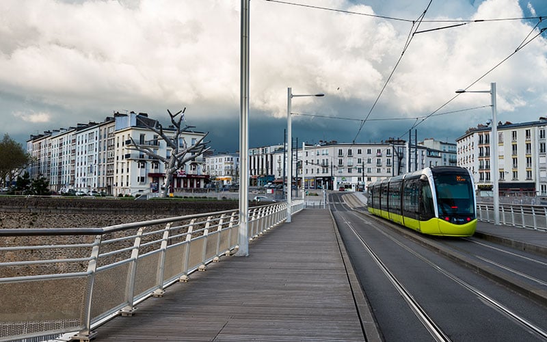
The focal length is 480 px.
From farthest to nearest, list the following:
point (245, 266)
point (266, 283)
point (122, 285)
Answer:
point (245, 266)
point (266, 283)
point (122, 285)

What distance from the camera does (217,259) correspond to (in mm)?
11859

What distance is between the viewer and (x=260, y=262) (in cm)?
1195

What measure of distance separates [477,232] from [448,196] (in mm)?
3603

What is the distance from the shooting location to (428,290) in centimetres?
943

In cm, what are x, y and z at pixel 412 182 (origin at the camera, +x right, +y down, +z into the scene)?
(688, 59, 2389)

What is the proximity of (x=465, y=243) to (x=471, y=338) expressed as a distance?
1481 cm

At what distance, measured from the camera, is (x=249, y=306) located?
22.8ft

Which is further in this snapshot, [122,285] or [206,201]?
[206,201]

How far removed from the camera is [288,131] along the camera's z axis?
108ft

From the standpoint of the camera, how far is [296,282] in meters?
9.12

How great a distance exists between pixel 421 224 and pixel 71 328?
19.2m

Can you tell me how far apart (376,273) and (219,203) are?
36.2 meters

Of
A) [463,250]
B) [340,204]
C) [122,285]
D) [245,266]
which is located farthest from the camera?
[340,204]

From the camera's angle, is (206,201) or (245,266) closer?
(245,266)

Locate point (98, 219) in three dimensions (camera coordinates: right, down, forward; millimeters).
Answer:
(-16024, 4484, 44312)

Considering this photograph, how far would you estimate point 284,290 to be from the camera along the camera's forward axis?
27.1 ft

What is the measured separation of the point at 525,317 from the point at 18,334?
6689mm

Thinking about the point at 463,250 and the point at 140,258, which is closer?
the point at 140,258

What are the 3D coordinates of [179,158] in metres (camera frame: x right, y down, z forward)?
(-11.87, -1.60, 60.97)

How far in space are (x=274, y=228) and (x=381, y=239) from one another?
19.0 ft

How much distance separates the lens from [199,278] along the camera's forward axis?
364 inches

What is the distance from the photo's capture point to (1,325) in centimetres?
459
